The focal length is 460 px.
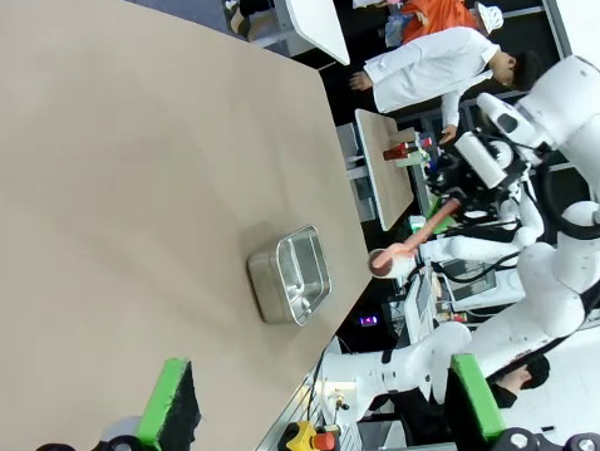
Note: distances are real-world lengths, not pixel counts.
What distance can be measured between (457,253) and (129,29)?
194.2cm

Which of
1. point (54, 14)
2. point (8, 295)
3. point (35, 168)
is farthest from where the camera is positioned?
point (54, 14)

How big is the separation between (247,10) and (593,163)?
115.93 inches

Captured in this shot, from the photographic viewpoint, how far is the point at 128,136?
1.523ft

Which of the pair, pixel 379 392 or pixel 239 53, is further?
pixel 379 392

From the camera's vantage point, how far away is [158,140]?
1.688 feet

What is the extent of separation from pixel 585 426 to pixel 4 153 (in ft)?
12.106

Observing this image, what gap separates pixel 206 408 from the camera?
483 millimetres

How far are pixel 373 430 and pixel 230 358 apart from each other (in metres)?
2.669

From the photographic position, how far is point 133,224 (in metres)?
0.448

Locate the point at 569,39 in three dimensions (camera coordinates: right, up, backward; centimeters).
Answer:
(255.3, 180.6, -359.0)

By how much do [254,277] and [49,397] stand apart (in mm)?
360

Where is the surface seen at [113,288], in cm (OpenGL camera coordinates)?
(-17.7, -5.8, -40.5)

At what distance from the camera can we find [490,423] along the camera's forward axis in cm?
10.4

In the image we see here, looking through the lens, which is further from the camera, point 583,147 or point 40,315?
point 583,147

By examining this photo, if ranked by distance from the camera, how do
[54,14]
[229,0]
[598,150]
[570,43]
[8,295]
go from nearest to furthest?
[8,295] < [54,14] < [598,150] < [229,0] < [570,43]

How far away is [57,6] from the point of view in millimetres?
382

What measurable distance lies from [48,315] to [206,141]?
348 millimetres

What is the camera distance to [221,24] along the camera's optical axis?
277.0cm

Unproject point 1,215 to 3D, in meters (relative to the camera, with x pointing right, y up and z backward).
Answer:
(-0.233, 0.010, -0.304)

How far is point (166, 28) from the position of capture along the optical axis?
563 mm

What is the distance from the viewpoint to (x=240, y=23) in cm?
297.8

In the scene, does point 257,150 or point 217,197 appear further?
point 257,150
